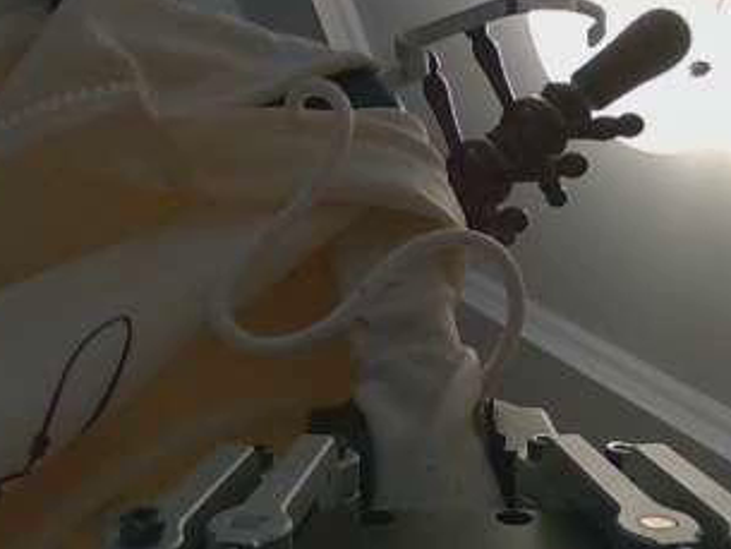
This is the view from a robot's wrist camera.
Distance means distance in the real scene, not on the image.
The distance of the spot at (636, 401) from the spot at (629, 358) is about 0.19 m.
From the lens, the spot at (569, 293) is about 3.66 m away.
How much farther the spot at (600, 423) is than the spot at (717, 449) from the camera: 0.54 m.
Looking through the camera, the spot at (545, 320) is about 3.83 m away.
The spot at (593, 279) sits 3.43 m from the camera.
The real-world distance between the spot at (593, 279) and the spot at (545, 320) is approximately 0.44 m.
